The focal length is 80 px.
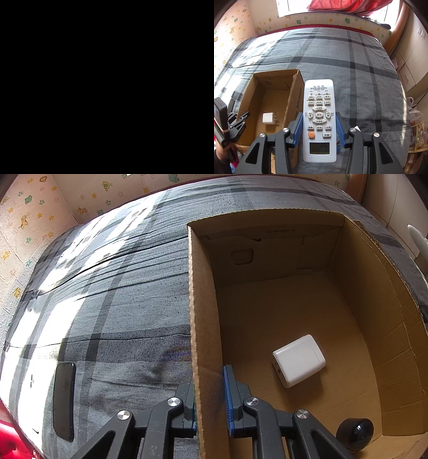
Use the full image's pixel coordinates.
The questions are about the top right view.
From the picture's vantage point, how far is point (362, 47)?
1.587 feet

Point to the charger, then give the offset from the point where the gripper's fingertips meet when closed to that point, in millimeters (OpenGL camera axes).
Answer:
(268, 118), offset (-186, -57, -117)

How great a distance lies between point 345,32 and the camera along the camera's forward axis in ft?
1.92

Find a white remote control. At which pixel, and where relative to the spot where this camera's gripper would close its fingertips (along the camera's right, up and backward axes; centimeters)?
[319,104], offset (-0.1, 2.0, 1.5)

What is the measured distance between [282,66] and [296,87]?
10.57 inches

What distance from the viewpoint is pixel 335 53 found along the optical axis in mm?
441

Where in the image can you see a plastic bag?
[414,110]

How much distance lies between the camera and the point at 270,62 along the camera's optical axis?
44.9cm

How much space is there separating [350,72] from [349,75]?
1.9 centimetres

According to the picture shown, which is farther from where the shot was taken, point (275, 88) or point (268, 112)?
point (275, 88)

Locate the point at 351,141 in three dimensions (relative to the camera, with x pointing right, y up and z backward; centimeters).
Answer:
(3.0, -4.6, -6.4)

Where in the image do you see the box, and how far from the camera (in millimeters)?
(292, 96), 202 millimeters

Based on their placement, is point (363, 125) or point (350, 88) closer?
point (363, 125)

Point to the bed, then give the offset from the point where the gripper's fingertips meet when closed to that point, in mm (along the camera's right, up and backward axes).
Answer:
(361,66), offset (222, 174, -256)

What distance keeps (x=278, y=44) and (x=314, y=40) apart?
1.051 ft

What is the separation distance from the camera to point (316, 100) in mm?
118

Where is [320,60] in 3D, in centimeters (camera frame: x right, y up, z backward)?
(0.5, 17.0, -41.4)

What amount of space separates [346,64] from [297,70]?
272mm

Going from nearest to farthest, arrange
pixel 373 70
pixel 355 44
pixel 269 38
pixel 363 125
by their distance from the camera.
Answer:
1. pixel 363 125
2. pixel 373 70
3. pixel 355 44
4. pixel 269 38

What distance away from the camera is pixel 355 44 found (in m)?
0.50

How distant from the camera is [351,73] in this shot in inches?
14.37

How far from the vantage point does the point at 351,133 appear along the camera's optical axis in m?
0.07
